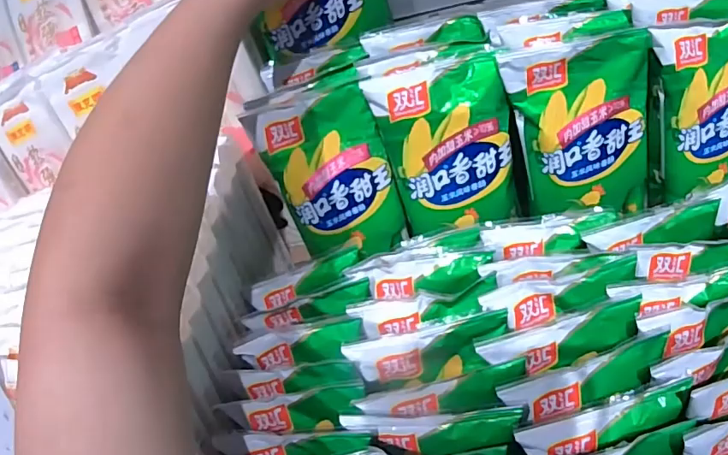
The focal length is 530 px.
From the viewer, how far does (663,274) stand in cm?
32.7

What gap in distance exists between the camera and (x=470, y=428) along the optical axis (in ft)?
0.930

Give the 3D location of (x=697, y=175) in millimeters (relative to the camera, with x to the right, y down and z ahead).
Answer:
(265, -45, 361)

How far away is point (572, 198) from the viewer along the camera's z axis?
1.307 ft

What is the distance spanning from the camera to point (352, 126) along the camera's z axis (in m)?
0.399

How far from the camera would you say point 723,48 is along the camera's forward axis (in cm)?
30.7

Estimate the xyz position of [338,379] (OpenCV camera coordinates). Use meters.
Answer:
(-0.019, 0.100, 0.341)

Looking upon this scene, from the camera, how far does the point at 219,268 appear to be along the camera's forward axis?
1.330ft

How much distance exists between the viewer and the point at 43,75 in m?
0.480

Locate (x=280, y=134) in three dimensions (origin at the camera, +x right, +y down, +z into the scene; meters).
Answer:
(-0.066, -0.072, 0.405)

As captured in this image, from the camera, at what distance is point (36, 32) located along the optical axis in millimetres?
555

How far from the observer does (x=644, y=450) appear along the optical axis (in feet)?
0.818
